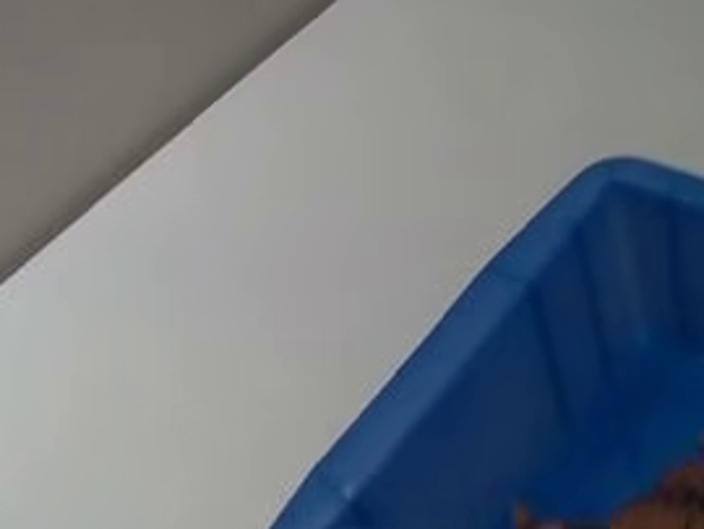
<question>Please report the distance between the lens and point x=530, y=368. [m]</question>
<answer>The camera is 0.29 m from point x=530, y=368.</answer>
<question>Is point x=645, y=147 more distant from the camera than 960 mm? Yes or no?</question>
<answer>No</answer>
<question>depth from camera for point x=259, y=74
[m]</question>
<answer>Point x=259, y=74 sits about 0.51 m away.</answer>
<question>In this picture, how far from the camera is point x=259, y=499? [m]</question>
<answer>Maybe 0.34 m.</answer>
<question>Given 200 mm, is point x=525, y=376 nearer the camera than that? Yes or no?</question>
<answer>No</answer>
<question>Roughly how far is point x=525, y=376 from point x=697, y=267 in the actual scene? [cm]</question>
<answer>roughly 6 cm</answer>
